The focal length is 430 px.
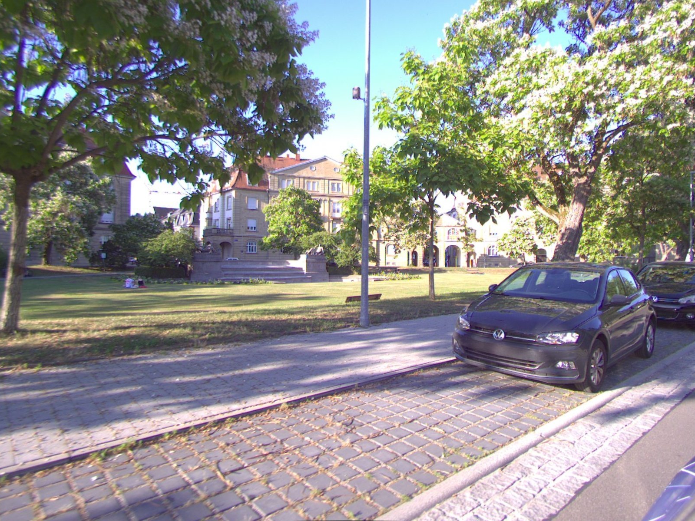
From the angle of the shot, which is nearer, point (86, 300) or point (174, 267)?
point (86, 300)

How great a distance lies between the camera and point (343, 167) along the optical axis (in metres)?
12.6

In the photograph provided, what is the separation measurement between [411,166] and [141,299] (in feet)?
55.1

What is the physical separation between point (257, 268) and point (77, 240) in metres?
18.5

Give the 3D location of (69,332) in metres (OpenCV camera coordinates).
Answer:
(-4.15, 1.04, 6.46)

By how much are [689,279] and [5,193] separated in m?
53.2

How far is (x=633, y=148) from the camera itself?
2271 cm

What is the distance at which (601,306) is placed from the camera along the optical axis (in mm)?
5158

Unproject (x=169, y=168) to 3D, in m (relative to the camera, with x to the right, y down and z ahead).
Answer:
(-3.01, -1.50, 7.28)

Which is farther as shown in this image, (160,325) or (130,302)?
(130,302)

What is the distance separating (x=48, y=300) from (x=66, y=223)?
26.4 metres

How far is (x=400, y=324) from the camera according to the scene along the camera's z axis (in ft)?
28.3

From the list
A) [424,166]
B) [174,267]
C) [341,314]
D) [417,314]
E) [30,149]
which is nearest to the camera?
[30,149]

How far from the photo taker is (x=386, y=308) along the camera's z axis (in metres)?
10.1

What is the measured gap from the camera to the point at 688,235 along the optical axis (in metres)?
32.6

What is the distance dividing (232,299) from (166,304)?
337cm

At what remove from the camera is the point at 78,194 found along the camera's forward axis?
53069 millimetres

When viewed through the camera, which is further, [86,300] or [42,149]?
[86,300]

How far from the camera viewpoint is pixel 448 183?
33.9 feet

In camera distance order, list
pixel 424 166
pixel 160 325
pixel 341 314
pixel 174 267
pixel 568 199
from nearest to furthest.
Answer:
pixel 160 325, pixel 341 314, pixel 424 166, pixel 568 199, pixel 174 267

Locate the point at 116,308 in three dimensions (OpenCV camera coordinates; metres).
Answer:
(-9.56, 1.92, 17.85)

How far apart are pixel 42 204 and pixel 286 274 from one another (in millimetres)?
25856

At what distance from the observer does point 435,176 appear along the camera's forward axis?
33.8ft
